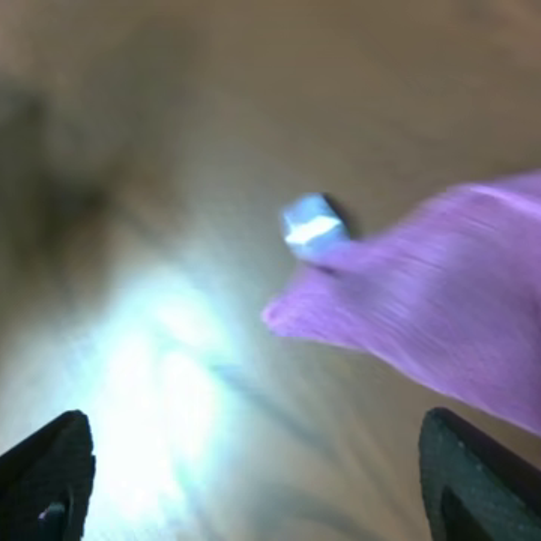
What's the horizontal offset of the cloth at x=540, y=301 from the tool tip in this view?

Right by 0.122 m.

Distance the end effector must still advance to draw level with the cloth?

~0.110 m.

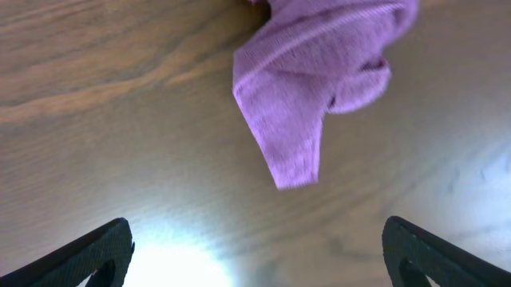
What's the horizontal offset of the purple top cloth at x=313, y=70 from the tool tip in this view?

Right by 0.045 m.

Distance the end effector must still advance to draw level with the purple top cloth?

~0.132 m.

